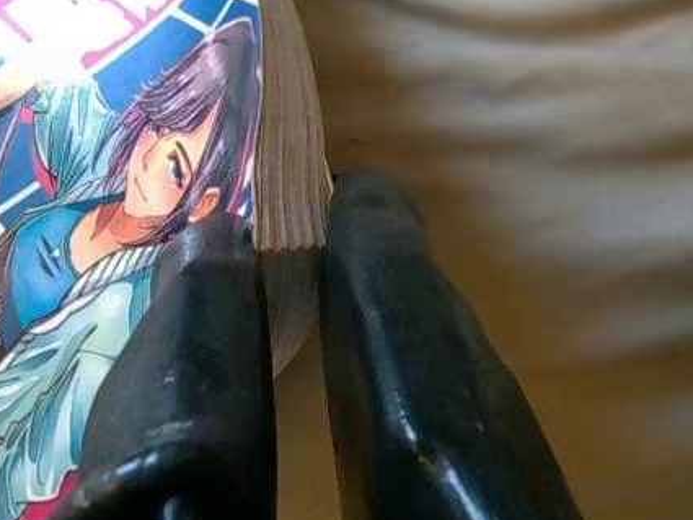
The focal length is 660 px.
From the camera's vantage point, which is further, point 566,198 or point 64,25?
point 64,25

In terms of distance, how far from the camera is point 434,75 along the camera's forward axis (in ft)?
0.476

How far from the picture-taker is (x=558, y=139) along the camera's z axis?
0.134 meters

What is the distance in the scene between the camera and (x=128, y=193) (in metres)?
0.143

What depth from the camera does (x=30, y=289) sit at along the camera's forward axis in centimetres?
14.9

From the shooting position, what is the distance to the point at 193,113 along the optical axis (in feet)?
0.454

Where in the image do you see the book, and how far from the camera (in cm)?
[38,246], 15.2 cm

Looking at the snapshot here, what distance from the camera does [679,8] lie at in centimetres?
13.3

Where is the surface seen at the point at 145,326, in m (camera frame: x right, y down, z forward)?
(-0.022, 0.007, 0.068)

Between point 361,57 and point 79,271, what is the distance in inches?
3.23

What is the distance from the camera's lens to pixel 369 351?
64mm

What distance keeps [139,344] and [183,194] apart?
73mm

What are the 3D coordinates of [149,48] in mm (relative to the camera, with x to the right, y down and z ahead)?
(-48, -51, 150)

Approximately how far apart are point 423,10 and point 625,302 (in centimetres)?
7.6

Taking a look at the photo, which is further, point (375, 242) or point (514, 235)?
point (514, 235)

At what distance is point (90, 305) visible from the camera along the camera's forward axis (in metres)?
0.139

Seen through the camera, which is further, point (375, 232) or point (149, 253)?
point (149, 253)

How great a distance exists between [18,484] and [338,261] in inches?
3.88
